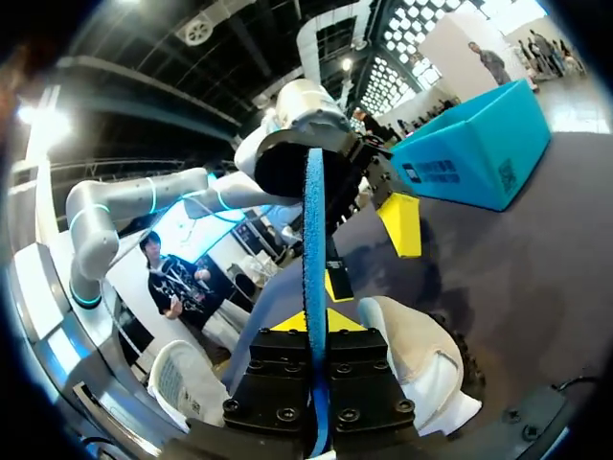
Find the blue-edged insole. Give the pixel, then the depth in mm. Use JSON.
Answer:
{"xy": [313, 220], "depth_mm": 83}

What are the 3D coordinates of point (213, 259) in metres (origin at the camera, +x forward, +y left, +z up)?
(2.995, 1.769, -0.387)

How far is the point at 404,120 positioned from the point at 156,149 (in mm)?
7754

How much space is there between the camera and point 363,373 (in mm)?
62

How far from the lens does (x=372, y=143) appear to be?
148 mm

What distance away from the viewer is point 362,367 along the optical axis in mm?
65

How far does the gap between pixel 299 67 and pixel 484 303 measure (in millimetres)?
7067

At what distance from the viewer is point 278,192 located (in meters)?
0.205

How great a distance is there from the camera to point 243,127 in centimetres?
580.4

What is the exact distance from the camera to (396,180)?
0.128 m

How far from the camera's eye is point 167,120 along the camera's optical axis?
3.154 meters

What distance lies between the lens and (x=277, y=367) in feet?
0.219

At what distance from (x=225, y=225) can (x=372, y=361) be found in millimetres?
2146

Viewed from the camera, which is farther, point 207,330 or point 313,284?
point 207,330

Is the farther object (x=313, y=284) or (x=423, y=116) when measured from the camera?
(x=423, y=116)

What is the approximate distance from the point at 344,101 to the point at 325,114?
8480 millimetres

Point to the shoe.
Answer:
(417, 364)

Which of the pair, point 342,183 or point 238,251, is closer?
point 342,183

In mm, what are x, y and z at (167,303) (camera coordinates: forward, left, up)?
(1215, 1232, -543)
